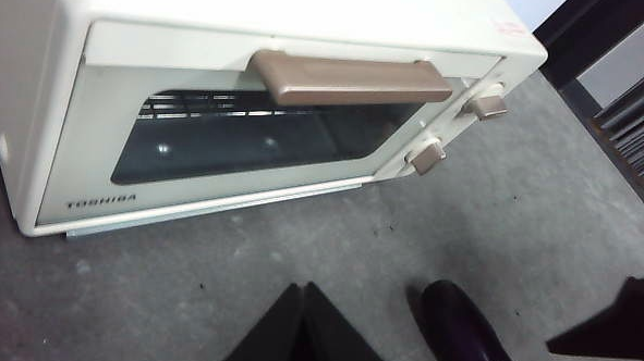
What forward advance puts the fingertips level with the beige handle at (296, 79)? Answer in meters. 0.130
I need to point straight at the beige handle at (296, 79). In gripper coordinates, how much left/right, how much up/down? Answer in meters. left by 0.004 and up by 0.033
